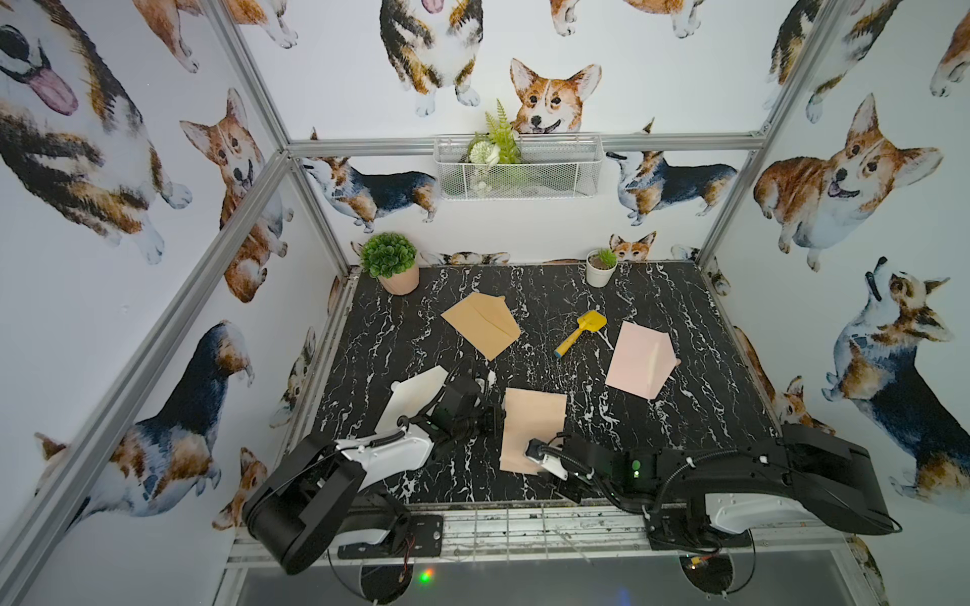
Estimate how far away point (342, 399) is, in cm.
94.8
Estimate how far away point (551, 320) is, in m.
1.102
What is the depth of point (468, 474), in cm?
83.0
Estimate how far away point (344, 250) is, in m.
1.218
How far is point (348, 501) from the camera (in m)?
0.449
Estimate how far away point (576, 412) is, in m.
0.921
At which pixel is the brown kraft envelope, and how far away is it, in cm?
(487, 320), 109.1 cm
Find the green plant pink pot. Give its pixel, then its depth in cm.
(390, 259), 103.8 cm
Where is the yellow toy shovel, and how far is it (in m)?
(592, 321), 1.089 m
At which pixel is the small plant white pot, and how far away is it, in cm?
(601, 261), 112.5 cm
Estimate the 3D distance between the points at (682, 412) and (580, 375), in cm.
25.6
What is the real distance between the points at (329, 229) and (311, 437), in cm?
81.5
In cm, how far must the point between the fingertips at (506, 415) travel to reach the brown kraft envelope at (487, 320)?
30.0
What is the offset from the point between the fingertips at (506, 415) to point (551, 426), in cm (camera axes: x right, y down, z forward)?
10.5, 2.8, 0.7
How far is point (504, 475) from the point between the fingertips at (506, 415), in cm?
12.7
